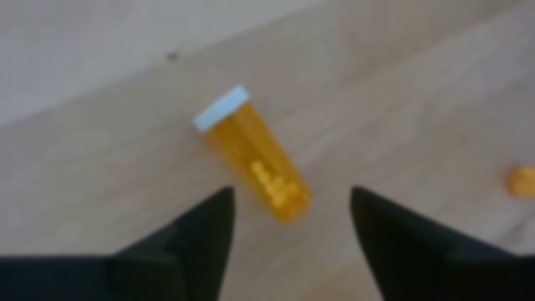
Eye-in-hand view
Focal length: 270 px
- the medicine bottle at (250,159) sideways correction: 2.0 cm left
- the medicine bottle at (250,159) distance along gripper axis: 2.6 cm
